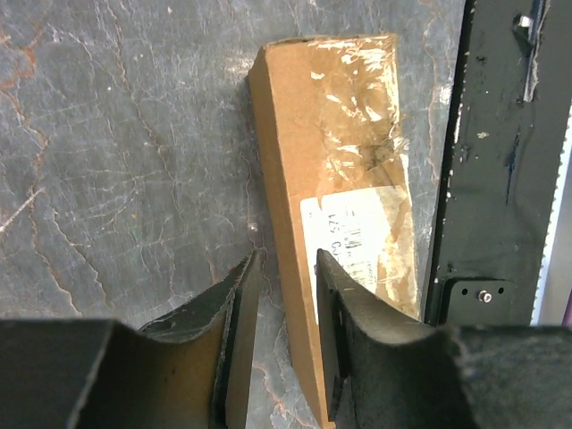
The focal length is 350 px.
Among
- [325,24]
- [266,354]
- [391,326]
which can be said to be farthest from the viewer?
[266,354]

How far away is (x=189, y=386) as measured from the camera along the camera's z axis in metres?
0.06

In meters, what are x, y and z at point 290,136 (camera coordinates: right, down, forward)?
(-0.001, -0.041, 0.181)

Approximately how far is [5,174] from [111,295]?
0.10 m

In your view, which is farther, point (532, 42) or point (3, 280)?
point (532, 42)

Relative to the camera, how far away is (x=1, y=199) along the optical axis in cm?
21.4

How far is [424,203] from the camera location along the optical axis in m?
0.29

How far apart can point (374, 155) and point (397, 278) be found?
0.245 feet

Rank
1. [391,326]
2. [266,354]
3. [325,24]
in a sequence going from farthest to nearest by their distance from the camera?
[266,354], [325,24], [391,326]

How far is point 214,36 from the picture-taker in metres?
0.23

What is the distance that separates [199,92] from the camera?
0.23 meters

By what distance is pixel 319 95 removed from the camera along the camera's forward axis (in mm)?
182

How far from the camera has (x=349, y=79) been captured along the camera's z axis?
18.4cm

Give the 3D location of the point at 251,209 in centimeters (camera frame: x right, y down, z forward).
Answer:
(-2.9, -0.4, 25.6)

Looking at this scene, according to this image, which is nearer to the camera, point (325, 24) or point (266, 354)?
point (325, 24)

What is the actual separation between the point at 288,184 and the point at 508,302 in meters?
0.26

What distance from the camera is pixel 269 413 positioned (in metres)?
0.29

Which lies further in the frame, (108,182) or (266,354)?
(266,354)

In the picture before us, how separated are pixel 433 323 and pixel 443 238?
7.8cm

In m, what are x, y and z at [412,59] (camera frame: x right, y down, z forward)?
(0.094, -0.121, 0.269)

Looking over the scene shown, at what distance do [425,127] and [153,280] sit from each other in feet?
0.79

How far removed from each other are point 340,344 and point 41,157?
22.2 centimetres

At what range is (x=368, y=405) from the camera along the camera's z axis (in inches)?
2.55
